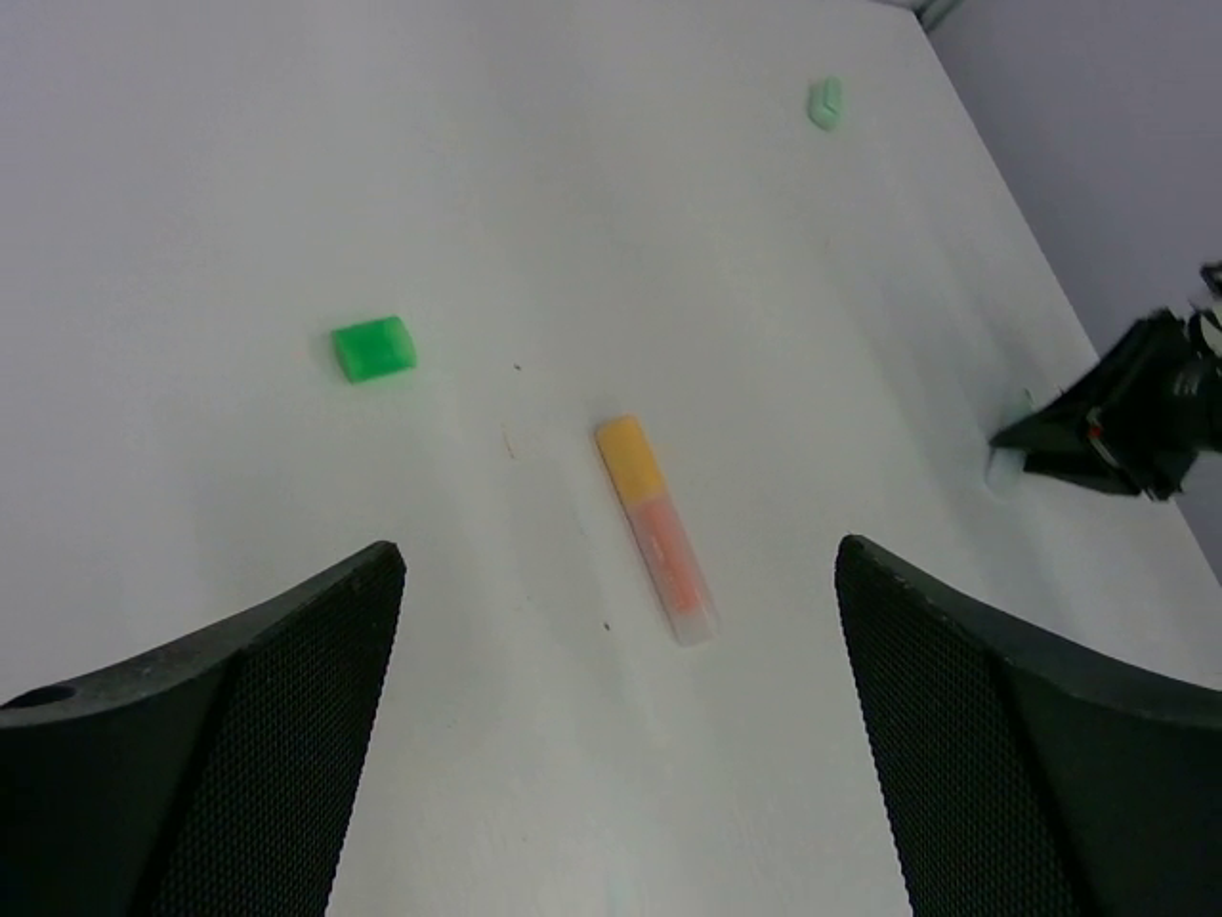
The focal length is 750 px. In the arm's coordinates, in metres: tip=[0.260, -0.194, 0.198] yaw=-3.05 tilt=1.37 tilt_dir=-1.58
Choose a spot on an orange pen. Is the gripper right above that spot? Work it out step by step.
Orange pen: pixel (621, 440)
Spot straight below the gripper: (411, 696)
Offset right in the picture ≈ 0.085 m
Offset up in the picture ≈ 0.128 m
Picture right, in the arm's axes = (cos(yaw), sin(yaw)) = (cos(-3.05), sin(-3.05)) = (-0.996, -0.091)
Picture up, in the arm's axes = (-sin(yaw), cos(yaw)) = (0.091, -0.996)
Move = offset right × picture right + offset up × picture up = 0.085 × (-0.996, -0.091) + 0.128 × (0.091, -0.996) = (-0.073, -0.135) m
Target = tip + move = (0.260, -0.194) + (-0.073, -0.135) = (0.187, -0.329) m
Distance to move = √((-0.073)² + (-0.135)²) = 0.153 m
Lined up (within 0.02 m)? 0.153 ≥ 0.02, so no
